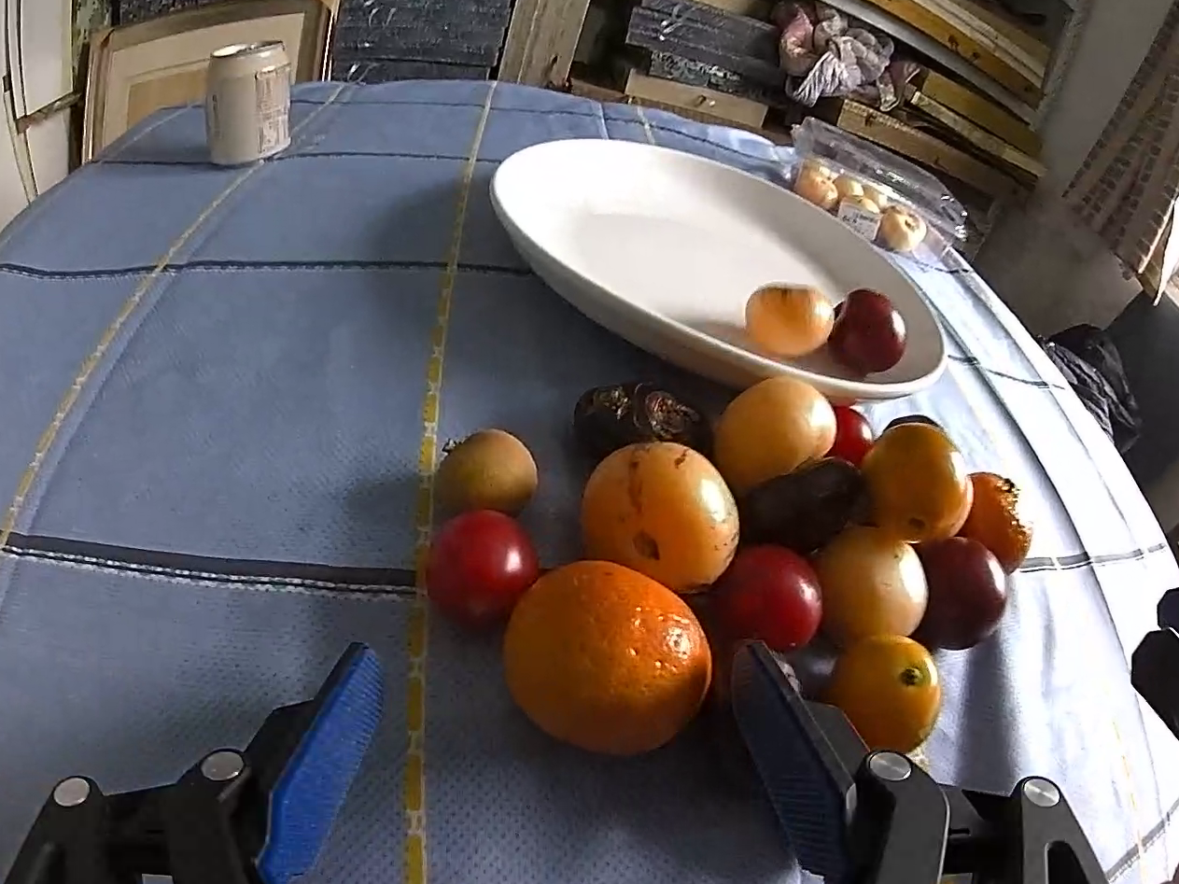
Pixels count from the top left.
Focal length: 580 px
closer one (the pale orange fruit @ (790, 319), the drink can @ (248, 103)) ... pale orange fruit
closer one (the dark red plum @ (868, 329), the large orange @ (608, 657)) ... large orange
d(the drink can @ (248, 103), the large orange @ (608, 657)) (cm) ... 40.6
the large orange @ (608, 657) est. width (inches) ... 1.8
